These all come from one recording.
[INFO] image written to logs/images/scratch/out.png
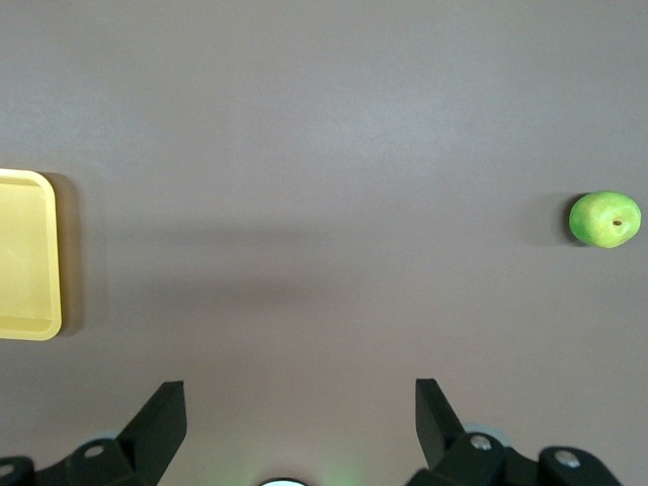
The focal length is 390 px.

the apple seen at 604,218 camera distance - 534 mm
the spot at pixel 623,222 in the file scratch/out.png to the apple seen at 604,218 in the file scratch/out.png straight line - 27 mm
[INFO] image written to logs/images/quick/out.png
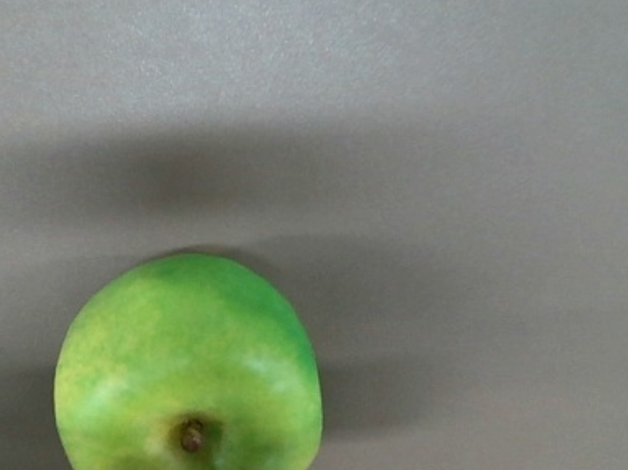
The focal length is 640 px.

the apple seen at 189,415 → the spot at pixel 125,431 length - 17 mm
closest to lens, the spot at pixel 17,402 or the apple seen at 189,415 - the apple seen at 189,415
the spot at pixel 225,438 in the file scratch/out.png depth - 673 mm
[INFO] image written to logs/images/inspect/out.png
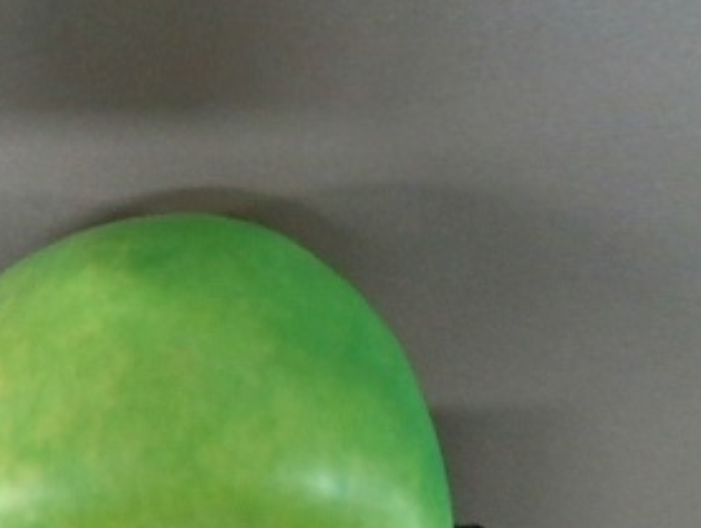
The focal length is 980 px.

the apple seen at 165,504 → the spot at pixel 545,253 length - 94 mm
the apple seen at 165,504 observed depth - 110 mm
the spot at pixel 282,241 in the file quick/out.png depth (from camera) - 226 mm
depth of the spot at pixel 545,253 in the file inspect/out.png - 181 mm
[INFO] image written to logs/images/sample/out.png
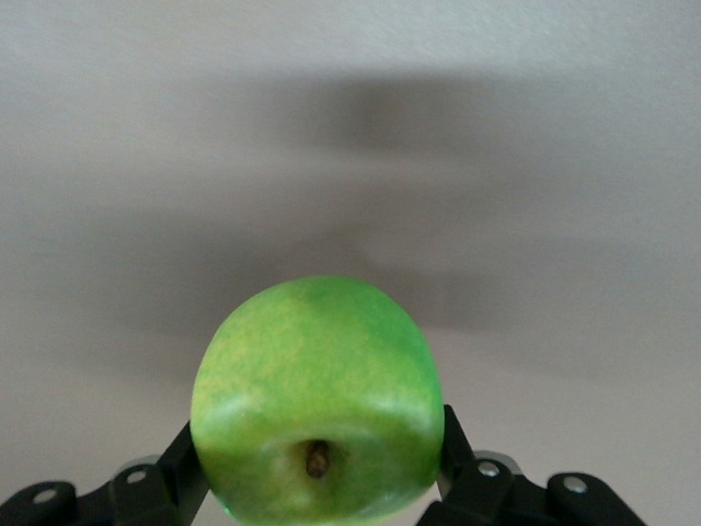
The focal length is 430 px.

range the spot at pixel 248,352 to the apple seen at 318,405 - 24 mm
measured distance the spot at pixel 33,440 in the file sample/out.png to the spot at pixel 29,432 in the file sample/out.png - 9 mm
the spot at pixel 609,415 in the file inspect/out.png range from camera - 193 mm
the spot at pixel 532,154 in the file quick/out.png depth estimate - 233 mm
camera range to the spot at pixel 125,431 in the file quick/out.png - 164 mm
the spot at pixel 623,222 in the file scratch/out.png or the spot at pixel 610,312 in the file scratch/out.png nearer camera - the spot at pixel 623,222 in the file scratch/out.png
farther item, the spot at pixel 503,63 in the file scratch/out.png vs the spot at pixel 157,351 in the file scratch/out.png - the spot at pixel 157,351 in the file scratch/out.png
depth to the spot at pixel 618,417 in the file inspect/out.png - 193 mm
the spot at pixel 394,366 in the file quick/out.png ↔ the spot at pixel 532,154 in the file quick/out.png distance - 92 mm
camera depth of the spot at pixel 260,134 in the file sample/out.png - 213 mm
